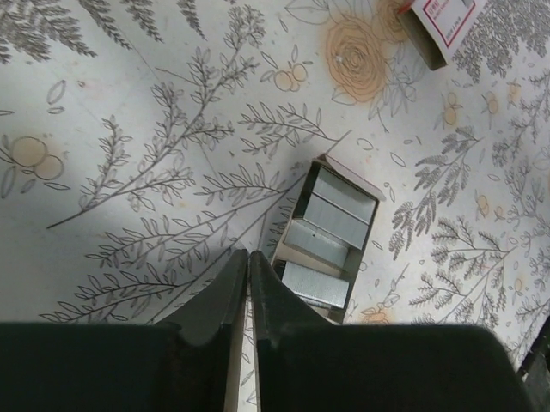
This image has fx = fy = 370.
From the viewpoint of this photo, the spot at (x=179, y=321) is 7.7 cm away.
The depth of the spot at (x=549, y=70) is 29.5 cm.
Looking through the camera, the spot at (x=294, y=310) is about 8.5 cm away.
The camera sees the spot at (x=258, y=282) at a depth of 10.5 cm.
